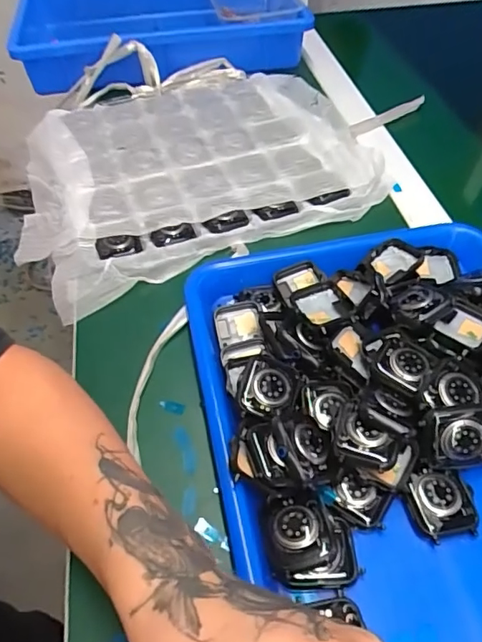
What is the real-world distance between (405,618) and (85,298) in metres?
0.307

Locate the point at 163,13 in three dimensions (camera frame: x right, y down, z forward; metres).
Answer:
(-0.122, -0.486, 0.797)

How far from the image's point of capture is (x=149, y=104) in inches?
23.60

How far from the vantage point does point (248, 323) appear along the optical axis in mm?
386

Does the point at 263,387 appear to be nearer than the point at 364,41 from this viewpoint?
Yes

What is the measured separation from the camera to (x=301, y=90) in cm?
59.2

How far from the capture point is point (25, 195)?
1605 mm

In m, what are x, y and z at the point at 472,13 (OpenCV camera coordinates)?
(0.390, -0.520, 0.862)

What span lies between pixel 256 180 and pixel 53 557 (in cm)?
90.2

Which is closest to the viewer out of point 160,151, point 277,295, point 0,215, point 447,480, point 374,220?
point 447,480

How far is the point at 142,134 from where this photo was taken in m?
0.560

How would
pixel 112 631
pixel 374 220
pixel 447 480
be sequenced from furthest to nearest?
pixel 374 220, pixel 447 480, pixel 112 631

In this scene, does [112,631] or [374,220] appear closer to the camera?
[112,631]

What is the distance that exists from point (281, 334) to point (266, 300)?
53mm

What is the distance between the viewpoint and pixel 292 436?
292mm

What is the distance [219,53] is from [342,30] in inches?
13.98

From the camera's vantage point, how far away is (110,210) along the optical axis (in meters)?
0.466

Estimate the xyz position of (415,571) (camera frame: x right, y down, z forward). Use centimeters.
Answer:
(9.5, 13.6, 27.9)

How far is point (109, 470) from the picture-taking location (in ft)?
0.798

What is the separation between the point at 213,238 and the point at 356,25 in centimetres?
66.7

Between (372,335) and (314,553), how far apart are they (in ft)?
0.500

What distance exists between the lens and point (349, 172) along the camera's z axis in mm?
482
